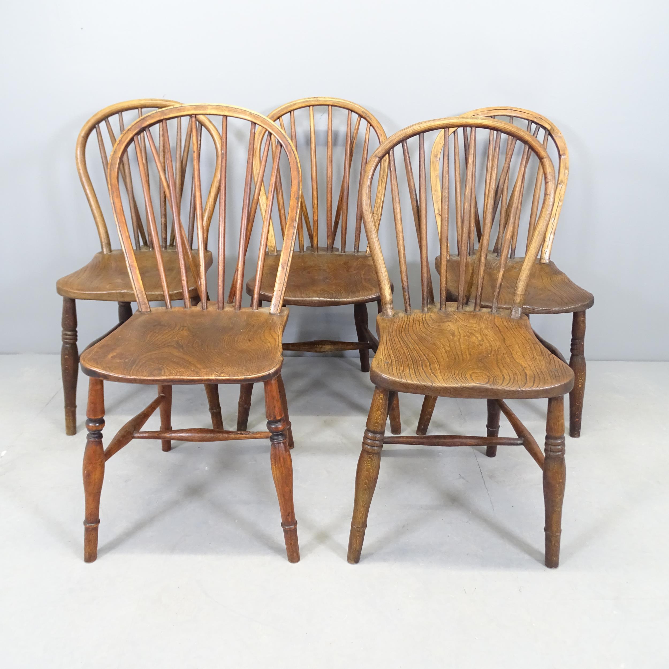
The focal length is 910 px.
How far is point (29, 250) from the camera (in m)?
2.78
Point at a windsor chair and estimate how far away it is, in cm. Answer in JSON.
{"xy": [194, 325], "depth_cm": 204.7}
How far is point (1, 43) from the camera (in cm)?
253.1
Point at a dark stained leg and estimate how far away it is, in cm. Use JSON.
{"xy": [281, 466], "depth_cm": 190.4}
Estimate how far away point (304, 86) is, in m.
2.56
